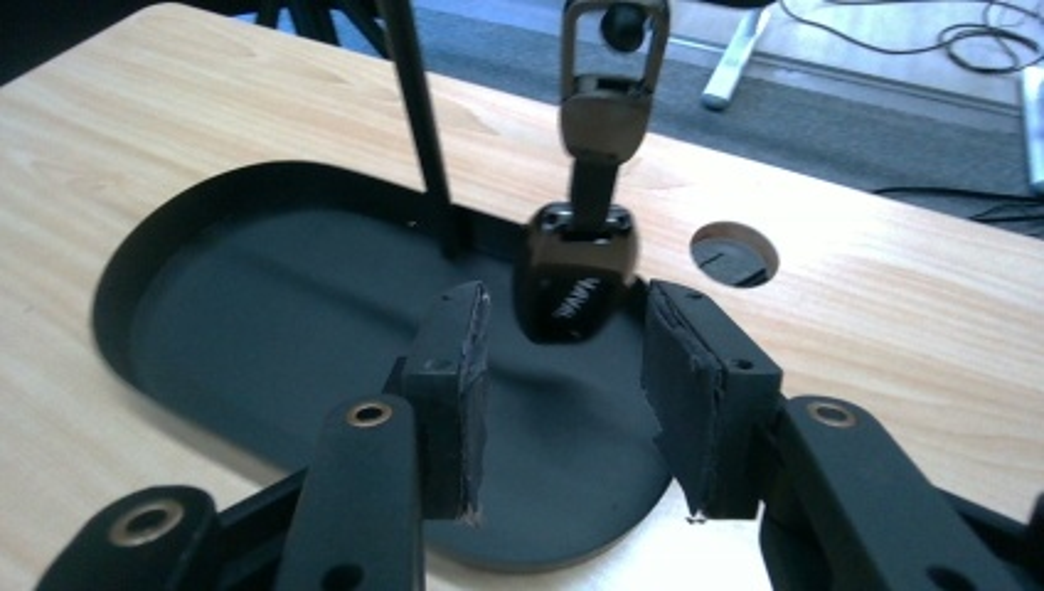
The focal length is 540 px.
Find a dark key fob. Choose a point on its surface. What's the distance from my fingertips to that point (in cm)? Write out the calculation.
Where the fingertips would meet: pixel (563, 326), depth ≈ 11.2 cm
Dark key fob: pixel (574, 264), depth ≈ 20.2 cm
Ahead = object depth - fingertip depth = 20.2 - 11.2 = 9.0 cm
Right of the fingertips ≈ 1.1 cm
Down from the fingertips ≈ -1.8 cm
Total distance = √(ahead² + right² + down²) = √(9.0² + 1.1² + (-1.8)²) = 9.2 cm
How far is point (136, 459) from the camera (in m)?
0.241
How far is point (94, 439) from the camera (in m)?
0.248
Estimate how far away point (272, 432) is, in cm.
24.7
